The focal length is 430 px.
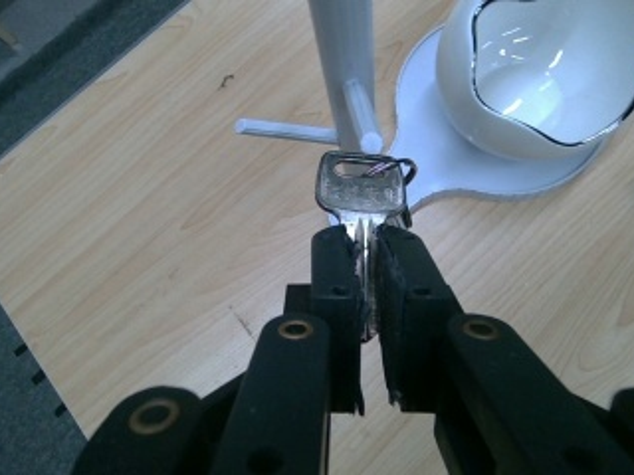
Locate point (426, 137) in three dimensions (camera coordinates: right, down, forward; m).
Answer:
(0.088, -0.080, 0.343)

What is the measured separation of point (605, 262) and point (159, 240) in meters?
0.349

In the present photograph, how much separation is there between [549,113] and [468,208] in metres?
0.099

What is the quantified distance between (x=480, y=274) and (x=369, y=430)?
14.1 cm

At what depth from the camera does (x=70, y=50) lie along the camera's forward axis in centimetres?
116.7

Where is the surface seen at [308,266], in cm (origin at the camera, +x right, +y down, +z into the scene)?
(-0.7, 2.3, 34.1)

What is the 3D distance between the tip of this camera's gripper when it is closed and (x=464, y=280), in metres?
0.235

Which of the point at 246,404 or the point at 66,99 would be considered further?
the point at 66,99

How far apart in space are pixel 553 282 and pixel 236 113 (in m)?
0.294

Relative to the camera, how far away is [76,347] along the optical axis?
0.347 meters

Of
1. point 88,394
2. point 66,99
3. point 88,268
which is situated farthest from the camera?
point 66,99

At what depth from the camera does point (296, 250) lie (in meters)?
0.345

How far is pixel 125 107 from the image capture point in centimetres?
40.0

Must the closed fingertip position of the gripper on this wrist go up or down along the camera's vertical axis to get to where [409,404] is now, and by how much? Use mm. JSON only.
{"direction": "down", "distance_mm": 26}

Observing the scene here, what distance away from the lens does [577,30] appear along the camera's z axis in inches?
12.40

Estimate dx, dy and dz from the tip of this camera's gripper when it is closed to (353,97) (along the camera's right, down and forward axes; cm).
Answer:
(0.3, -5.8, 4.5)

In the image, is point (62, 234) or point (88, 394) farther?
point (62, 234)

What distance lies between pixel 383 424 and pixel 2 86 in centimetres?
135.9

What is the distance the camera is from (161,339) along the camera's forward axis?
340mm

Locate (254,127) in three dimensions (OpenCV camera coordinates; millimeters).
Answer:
(-29, -51, 199)

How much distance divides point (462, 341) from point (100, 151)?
402 mm

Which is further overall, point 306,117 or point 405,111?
point 306,117

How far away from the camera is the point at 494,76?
1.125 ft

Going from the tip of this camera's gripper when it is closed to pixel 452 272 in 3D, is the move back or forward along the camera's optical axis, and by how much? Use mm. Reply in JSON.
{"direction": "forward", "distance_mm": 214}

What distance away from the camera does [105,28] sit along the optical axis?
1172 millimetres

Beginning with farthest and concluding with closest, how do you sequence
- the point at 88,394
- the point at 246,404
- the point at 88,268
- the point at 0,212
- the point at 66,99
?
the point at 66,99, the point at 0,212, the point at 88,268, the point at 88,394, the point at 246,404

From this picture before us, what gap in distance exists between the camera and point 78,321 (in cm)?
35.2
